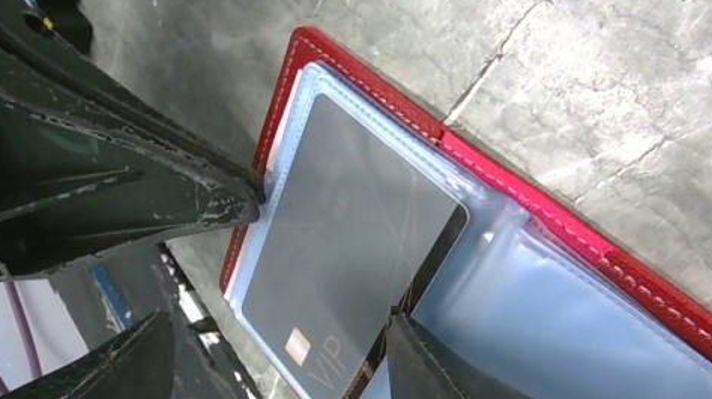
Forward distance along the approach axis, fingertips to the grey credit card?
0.9 inches.
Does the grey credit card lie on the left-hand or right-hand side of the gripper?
Right.
